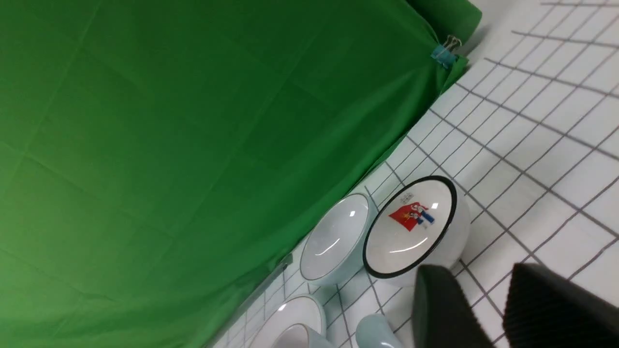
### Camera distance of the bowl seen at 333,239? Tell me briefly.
The depth at the bowl seen at 333,239 is 602 millimetres.

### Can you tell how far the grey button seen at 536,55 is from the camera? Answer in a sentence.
This image doesn't seem to have a grey button in it.

